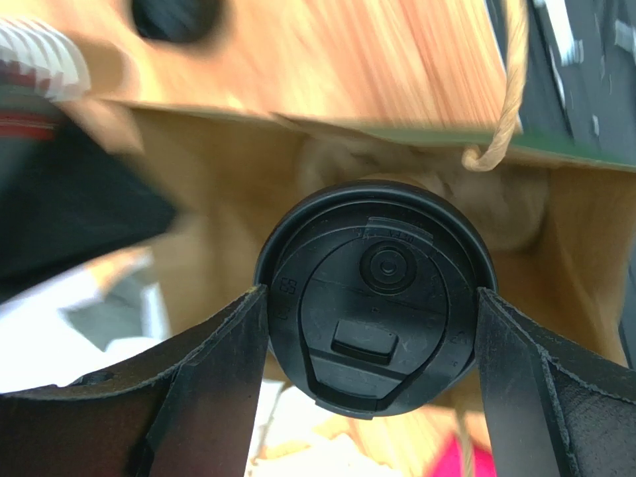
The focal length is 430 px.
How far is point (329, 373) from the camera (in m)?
0.153
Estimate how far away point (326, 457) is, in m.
0.622
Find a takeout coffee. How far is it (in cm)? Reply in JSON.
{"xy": [376, 283], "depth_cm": 14.0}
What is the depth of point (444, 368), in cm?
14.7
